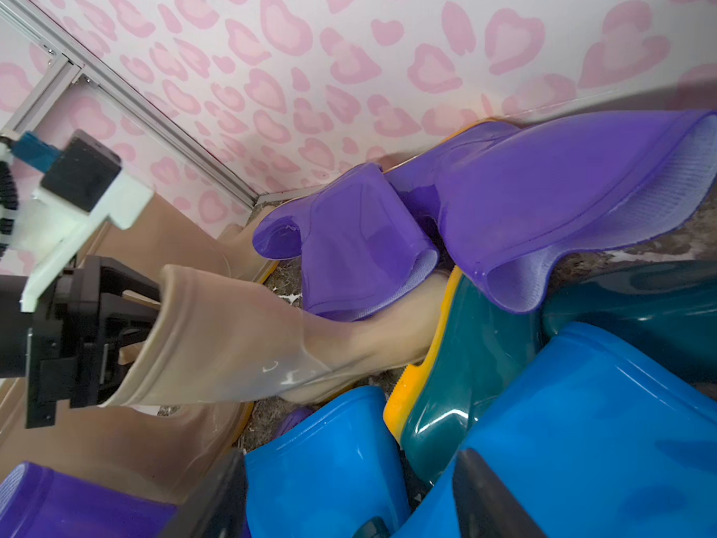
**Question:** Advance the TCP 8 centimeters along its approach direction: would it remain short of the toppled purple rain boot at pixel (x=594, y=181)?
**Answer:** yes

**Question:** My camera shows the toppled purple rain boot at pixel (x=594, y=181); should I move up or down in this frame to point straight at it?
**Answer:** up

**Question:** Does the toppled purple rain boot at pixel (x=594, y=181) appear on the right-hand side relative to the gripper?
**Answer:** yes

